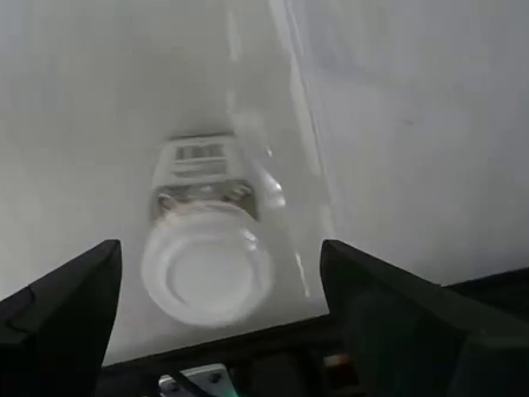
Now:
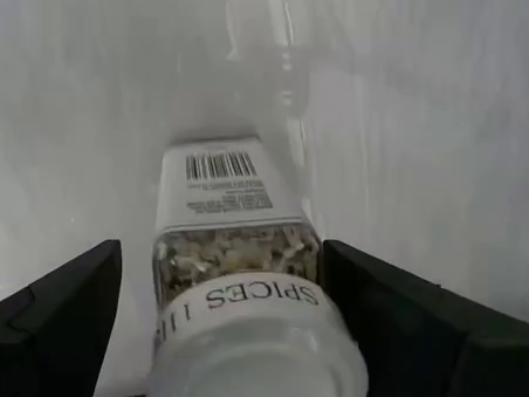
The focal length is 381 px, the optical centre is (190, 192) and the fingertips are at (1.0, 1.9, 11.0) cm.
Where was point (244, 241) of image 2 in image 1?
[206, 191]
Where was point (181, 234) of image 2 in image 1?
[168, 189]
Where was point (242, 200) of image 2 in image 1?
[209, 170]
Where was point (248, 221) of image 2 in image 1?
[211, 180]
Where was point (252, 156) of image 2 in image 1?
[224, 145]
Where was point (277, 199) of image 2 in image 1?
[233, 169]
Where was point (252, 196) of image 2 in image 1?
[216, 167]
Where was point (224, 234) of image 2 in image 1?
[194, 188]
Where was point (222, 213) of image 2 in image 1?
[195, 177]
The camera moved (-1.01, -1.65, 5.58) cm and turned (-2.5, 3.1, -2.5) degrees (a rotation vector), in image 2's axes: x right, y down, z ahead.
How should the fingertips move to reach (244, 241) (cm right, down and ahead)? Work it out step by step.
In image 1: (206, 191)
Lens distortion: small
With the camera's turn undone = (206, 191) rotated by (2.5, -3.1, 2.5) degrees = (186, 175)
Shift in y = 175 − 241 = -66 px
Pixels from centre = 175 − 192 = -17 px
Depth = (focal length × move down − pixels from centre × move ahead) / shift = (381 × (-1.65) − (-17) × 5.58) / (-66) = (-628.65 − (-94.86)) / (-66) = -533.79 / (-66) = 8.1 cm
Right of the camera = (x − centre x) × depth / focal length = (244 − 190) × 8.1 / 381 = 1.1 cm
Down from the camera = (y − centre y) × depth / focal length = (241 − 192) × 8.1 / 381 = 1.0 cm
Offset = (right, down, depth) − fingertips = (1.1, 1.0, 8.1) − (1.0, 1.9, 11.0) = (0.1, -0.9, -2.9) cm
Would closing now pinch that exact spot? maybe
